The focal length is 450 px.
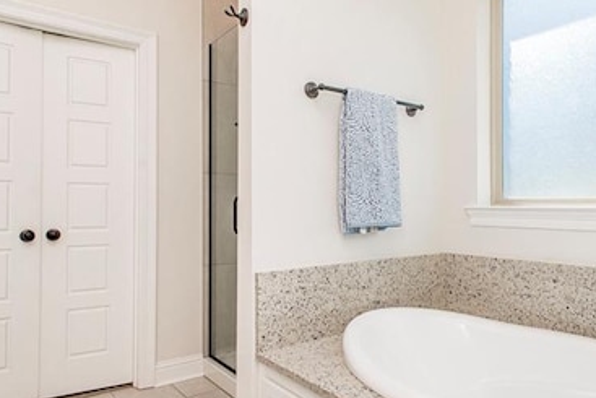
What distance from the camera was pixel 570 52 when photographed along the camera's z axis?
1742 mm

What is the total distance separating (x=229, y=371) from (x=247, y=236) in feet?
4.17

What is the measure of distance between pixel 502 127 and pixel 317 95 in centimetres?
92

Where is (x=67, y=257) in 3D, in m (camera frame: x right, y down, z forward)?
(-1.19, 0.33, 2.63)

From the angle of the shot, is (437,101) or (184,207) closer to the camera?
(437,101)

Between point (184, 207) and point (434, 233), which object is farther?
point (184, 207)

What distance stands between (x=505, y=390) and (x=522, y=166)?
100cm

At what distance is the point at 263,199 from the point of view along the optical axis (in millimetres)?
1662

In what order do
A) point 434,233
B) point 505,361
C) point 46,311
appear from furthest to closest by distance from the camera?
point 46,311 > point 434,233 > point 505,361

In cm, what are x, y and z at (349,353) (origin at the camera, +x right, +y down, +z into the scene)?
(17, 48, 135)

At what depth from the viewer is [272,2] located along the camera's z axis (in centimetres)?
172

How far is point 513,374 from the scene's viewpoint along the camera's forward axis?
1.48 m

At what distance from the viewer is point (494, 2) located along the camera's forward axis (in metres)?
2.05

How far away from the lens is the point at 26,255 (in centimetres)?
254

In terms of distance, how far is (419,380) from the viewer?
157 cm

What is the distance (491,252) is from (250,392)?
117cm

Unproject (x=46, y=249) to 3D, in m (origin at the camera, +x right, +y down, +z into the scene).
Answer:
(-1.27, 0.28, 2.59)

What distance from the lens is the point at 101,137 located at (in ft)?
8.95

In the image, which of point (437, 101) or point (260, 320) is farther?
point (437, 101)

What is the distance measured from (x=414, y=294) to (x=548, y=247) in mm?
642

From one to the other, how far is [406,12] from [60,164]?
6.36 ft

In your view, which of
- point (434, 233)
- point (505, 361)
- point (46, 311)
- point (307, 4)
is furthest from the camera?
point (46, 311)

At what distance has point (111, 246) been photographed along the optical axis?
2.72m
